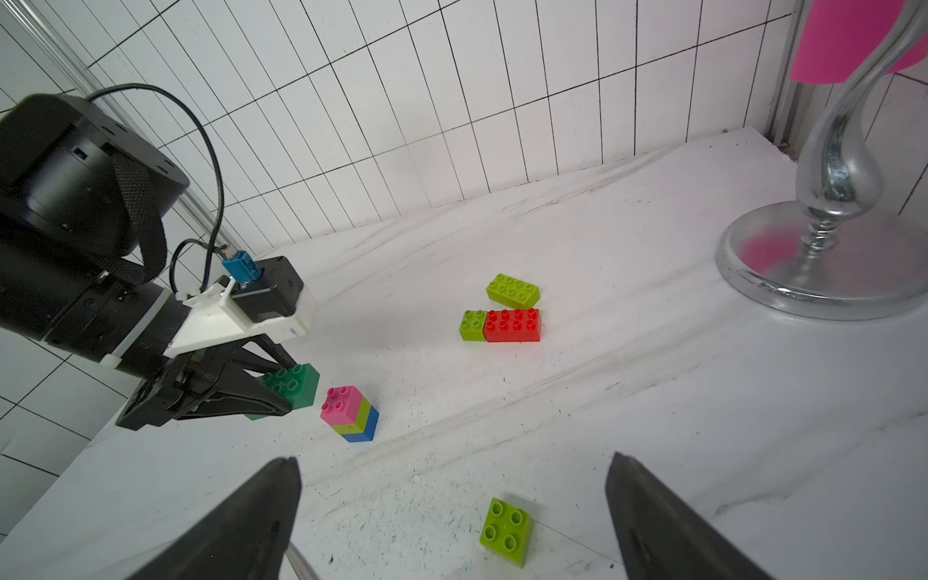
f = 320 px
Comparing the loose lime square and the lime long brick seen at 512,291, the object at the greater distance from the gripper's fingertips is the lime long brick.
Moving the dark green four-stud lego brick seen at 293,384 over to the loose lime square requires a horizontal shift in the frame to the right.
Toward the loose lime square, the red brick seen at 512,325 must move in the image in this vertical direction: down.
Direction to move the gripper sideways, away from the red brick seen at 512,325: left.
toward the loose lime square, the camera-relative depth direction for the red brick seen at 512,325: closer
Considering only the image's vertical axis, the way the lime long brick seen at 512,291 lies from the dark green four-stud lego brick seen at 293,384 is up.
